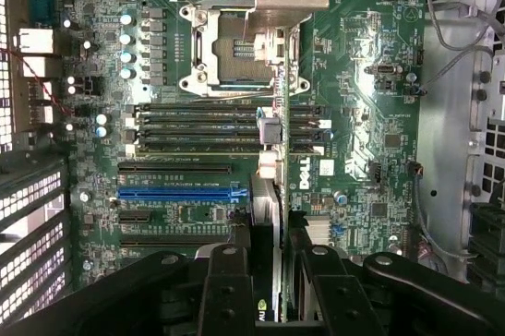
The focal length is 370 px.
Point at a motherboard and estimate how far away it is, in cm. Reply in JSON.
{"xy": [212, 93], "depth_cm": 28.8}
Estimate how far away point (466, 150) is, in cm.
31.5
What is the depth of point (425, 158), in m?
0.311
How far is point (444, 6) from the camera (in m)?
0.299
